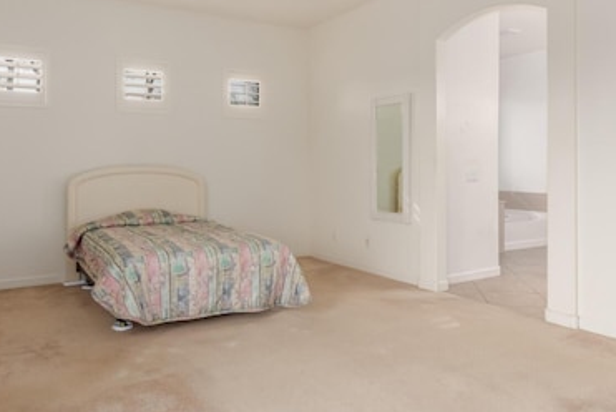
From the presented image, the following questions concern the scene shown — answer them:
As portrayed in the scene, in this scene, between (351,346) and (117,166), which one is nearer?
(351,346)

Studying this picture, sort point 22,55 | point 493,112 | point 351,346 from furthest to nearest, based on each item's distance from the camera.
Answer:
point 493,112, point 22,55, point 351,346

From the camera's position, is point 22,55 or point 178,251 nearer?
point 178,251

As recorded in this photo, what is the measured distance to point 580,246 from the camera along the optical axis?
12.9 feet

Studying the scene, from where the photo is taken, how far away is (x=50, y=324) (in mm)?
3705

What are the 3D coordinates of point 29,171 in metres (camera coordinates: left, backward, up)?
(2.76, -4.77, 0.33)

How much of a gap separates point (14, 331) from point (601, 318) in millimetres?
4104

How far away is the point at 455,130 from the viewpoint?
5360 millimetres

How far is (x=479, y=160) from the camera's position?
5582 millimetres

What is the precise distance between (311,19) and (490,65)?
2103mm

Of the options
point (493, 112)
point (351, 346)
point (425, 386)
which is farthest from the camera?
point (493, 112)

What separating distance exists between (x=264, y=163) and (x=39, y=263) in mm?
2808

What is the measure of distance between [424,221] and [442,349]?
5.83 feet

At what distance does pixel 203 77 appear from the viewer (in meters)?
5.79

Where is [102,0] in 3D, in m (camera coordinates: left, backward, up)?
(2.17, -5.07, 2.17)

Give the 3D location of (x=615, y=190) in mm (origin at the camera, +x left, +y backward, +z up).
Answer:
(-2030, -3714, 122)

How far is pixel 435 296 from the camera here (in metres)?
4.81

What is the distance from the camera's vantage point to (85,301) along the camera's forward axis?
4.36m

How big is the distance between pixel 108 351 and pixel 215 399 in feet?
3.28

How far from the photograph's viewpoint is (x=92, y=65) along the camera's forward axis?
5.04m

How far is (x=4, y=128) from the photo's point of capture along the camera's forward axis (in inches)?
182

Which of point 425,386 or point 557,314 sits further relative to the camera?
point 557,314

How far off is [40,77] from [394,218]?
383 cm
